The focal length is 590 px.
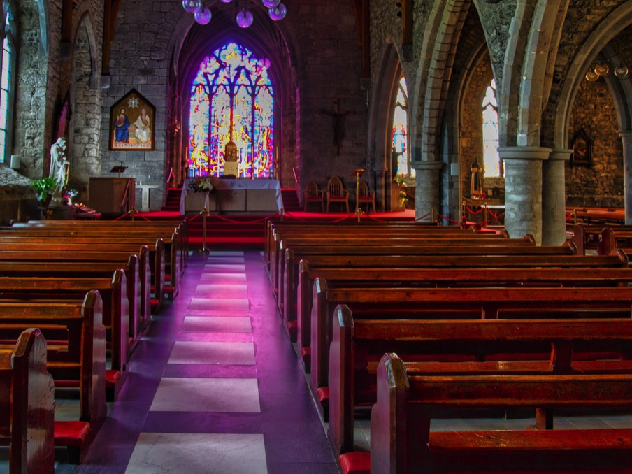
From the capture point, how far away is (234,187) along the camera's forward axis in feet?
50.0

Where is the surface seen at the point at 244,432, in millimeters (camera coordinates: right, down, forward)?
(-355, 969, 2910)

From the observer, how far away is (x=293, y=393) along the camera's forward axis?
354 centimetres

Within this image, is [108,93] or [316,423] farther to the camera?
[108,93]

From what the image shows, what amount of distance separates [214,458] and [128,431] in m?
0.56

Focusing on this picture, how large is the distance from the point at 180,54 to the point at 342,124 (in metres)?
7.63

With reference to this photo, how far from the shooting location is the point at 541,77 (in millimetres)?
8452

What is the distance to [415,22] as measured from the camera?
13.1 metres

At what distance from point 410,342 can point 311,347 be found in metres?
1.43

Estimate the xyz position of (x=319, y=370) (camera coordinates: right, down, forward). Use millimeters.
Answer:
(18, 741, 3257)

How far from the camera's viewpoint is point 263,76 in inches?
967

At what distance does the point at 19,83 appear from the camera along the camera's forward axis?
1186 cm

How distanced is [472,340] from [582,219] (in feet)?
51.3

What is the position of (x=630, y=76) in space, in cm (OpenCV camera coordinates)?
(759, -386, 1398)

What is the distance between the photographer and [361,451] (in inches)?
102

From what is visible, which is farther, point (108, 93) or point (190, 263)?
point (108, 93)

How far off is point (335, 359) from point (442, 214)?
11199 millimetres

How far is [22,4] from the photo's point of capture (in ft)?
38.2

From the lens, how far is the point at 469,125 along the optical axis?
60.6 feet

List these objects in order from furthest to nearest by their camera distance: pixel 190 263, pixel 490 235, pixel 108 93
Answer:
1. pixel 108 93
2. pixel 190 263
3. pixel 490 235

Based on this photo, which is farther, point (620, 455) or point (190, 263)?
point (190, 263)

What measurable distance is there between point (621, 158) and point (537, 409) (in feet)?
63.4

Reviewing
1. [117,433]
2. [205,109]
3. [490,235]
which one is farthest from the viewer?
[205,109]
